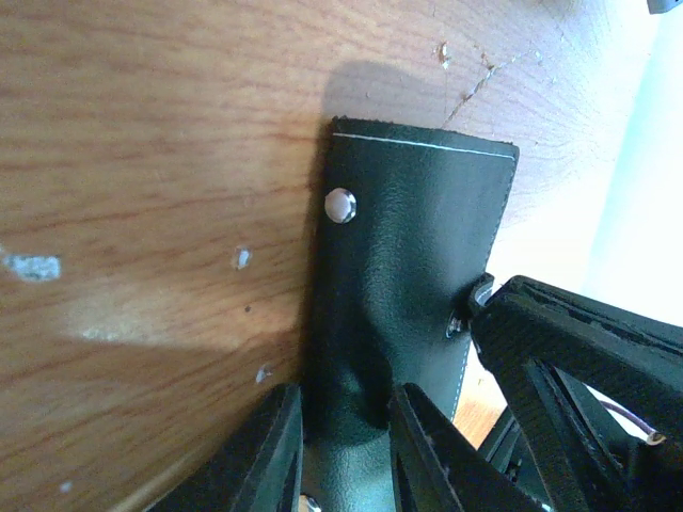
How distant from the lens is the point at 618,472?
0.341 feet

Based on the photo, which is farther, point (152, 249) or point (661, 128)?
point (661, 128)

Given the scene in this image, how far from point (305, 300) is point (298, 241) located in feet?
0.05

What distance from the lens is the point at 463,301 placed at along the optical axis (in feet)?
0.39

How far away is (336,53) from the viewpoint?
7.9 cm

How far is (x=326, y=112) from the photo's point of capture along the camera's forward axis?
0.08 m

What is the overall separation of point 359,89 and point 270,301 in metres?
0.05

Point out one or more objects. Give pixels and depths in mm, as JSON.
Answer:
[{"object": "card holder", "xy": [417, 267], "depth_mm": 91}, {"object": "small silver snap stud", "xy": [340, 202], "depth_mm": 79}]

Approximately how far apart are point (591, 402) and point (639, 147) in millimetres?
599

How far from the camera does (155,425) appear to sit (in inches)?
2.71

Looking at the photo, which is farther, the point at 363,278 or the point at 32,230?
the point at 363,278

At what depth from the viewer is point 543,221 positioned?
0.27 metres

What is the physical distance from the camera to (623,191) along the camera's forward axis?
583 millimetres

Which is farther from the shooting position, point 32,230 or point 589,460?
point 589,460

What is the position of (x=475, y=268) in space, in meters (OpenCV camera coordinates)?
(0.040, 0.003, 0.121)

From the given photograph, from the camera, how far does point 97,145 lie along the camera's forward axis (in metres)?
0.05

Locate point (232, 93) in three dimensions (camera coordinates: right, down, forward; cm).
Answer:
(-1.6, -2.5, 6.4)

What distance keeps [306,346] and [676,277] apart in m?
0.67
